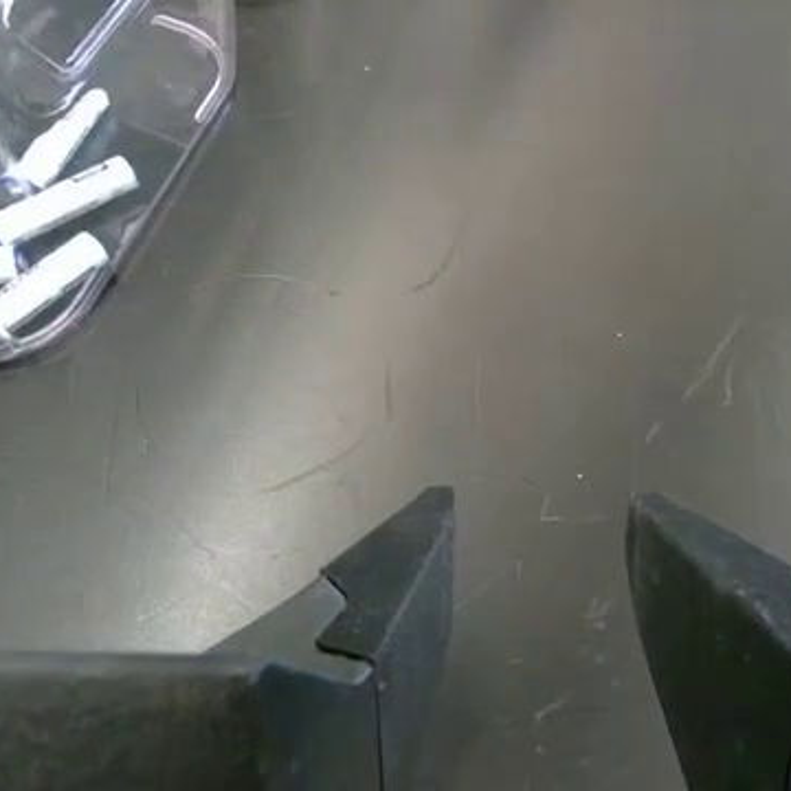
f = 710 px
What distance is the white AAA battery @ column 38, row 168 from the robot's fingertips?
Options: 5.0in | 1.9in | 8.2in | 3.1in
8.2in
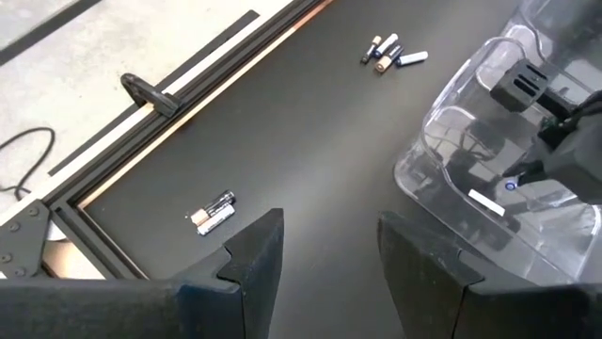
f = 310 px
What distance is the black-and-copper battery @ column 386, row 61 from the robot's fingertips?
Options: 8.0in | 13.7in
13.7in
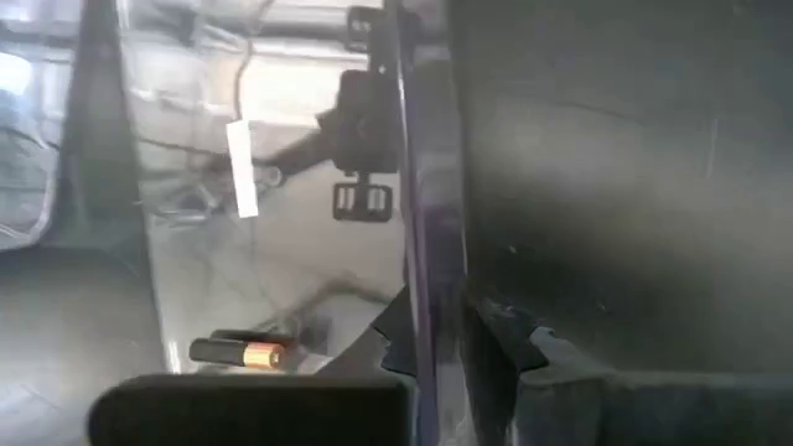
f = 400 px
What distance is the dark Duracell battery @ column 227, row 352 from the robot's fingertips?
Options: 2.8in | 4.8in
4.8in
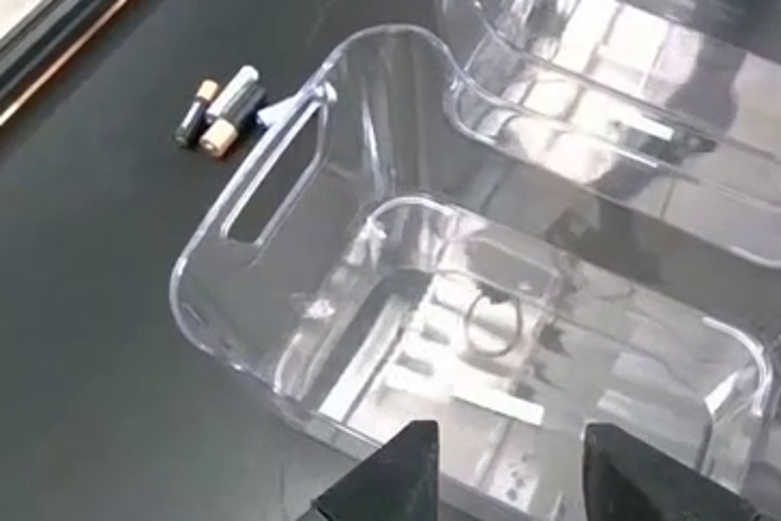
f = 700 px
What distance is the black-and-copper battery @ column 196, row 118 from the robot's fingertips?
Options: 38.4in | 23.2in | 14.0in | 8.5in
14.0in
